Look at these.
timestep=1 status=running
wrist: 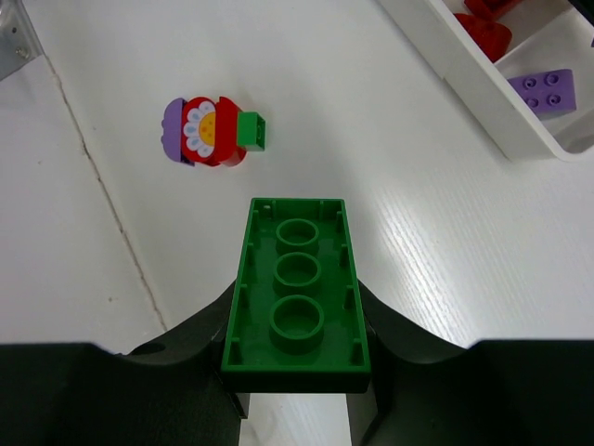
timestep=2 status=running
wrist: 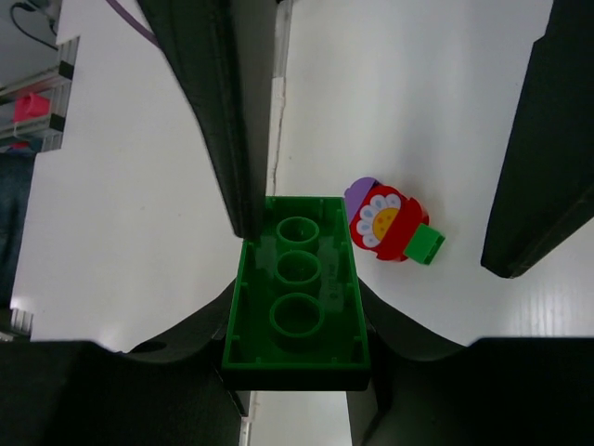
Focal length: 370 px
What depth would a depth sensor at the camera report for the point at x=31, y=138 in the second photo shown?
Estimated at 76.5 cm.
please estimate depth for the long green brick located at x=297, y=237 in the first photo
12.0 cm from the camera.
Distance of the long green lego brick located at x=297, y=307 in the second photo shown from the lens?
The depth is 9.2 cm.
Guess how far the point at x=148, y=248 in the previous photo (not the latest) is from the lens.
39.6 cm from the camera.
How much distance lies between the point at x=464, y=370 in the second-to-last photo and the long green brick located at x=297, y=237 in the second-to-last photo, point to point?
~8.2 cm
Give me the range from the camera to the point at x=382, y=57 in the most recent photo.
It's about 39.4 cm away.
